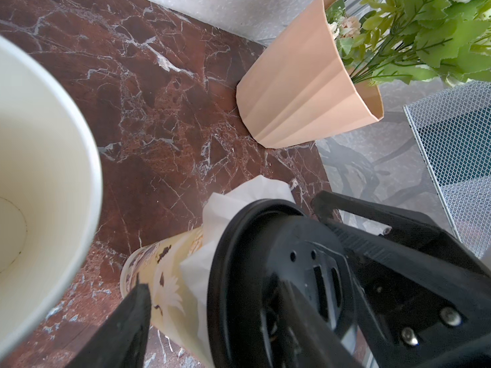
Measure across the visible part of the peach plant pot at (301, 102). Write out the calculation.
True span ≈ 17.4 cm
Edges: (239, 110), (341, 61)
Apparent span = √((341 − 239)² + (110 − 61)²) = 113 px
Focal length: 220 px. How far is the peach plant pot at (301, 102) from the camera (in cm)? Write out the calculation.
Depth = focal length × true span ÷ apparent span = 220 × 17.4 ÷ 113 = 33.9 cm
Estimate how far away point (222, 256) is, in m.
0.09
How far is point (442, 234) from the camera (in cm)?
15.0
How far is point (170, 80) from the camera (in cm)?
33.4
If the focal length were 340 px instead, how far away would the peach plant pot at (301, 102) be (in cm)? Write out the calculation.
Depth = focal length × true span ÷ apparent span = 340 × 17.4 ÷ 113 = 52.4 cm
